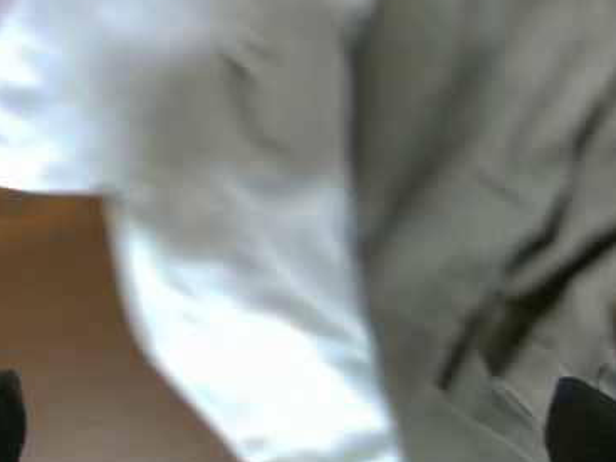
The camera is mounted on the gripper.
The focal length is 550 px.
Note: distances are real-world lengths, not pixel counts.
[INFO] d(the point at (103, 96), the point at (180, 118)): 29mm
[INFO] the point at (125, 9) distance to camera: 194mm
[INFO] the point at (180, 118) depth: 200mm
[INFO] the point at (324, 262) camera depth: 213mm
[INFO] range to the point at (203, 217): 205mm
